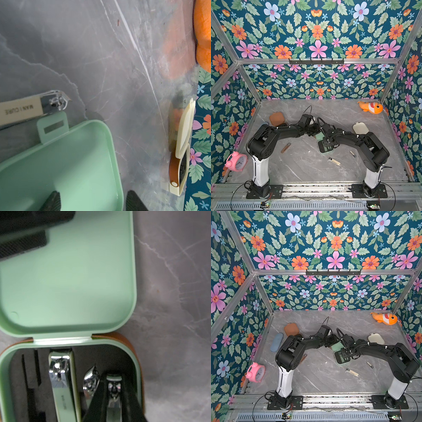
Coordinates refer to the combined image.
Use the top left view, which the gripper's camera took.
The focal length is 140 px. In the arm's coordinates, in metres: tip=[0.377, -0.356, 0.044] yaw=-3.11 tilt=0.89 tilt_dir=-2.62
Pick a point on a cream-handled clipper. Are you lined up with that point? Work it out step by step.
Cream-handled clipper: at (5, 115)
Spot straight below the gripper: (72, 183)
Error right in the image ≈ -0.043 m
Error up in the image ≈ 0.053 m
Image right, in the arm's axes = (cos(yaw), sin(yaw)) = (cos(-3.11), sin(-3.11)) = (-1.000, -0.032)
Image up, in the arm's axes = (-sin(yaw), cos(yaw)) = (0.032, -1.000)
Move = error right × image right + error up × image up = -0.043 × (-1.000, -0.032) + 0.053 × (0.032, -1.000) = (0.045, -0.052) m
Goal = tip + move = (0.377, -0.356) + (0.045, -0.052) = (0.422, -0.408) m
Distance to move = √(0.045² + (-0.052)²) = 0.069 m
Lined up (within 0.02 m)? 0.069 ≥ 0.02, so no
